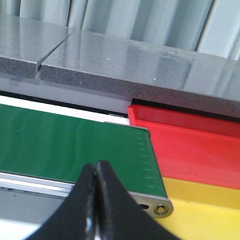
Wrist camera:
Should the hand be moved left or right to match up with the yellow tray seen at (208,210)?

Right.

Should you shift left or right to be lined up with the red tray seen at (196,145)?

Right.

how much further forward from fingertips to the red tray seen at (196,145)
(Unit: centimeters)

Around 35.2 cm.

